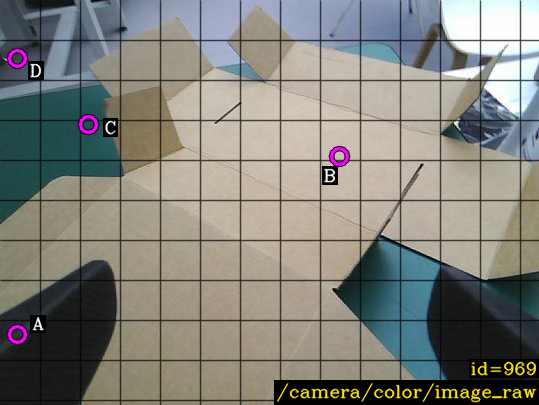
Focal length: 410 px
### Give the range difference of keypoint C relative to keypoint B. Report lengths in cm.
About 9.5 cm

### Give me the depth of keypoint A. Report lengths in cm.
About 7.9 cm

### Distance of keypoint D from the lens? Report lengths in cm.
About 217.8 cm

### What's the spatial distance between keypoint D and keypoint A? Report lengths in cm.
About 253.6 cm

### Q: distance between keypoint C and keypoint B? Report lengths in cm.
About 36.6 cm

